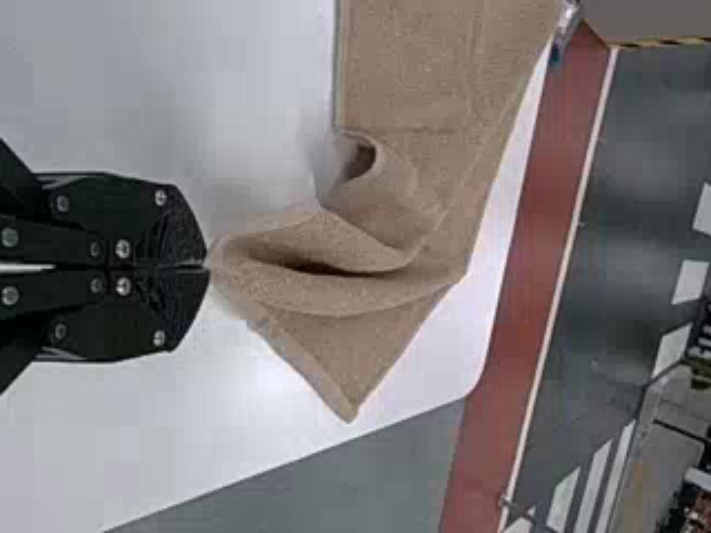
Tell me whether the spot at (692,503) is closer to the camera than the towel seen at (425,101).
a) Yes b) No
b) No
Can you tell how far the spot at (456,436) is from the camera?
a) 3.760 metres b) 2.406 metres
b) 2.406 metres
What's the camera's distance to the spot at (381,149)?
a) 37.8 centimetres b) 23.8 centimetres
a) 37.8 centimetres
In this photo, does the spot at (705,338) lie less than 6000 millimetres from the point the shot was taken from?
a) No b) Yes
a) No
